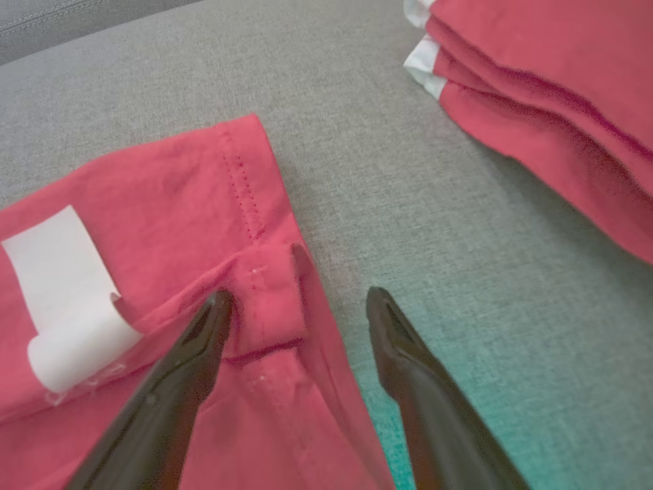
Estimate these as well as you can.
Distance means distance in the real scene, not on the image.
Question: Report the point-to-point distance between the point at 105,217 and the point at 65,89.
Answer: roughly 13.6 cm

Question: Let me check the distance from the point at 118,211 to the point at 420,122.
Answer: roughly 12.6 cm

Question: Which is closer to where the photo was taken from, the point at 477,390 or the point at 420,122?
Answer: the point at 477,390

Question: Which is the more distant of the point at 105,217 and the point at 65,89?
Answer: the point at 65,89

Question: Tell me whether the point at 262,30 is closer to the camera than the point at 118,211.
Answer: no

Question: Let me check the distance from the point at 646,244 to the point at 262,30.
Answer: roughly 20.6 cm

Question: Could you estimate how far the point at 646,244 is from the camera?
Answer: roughly 10.1 cm

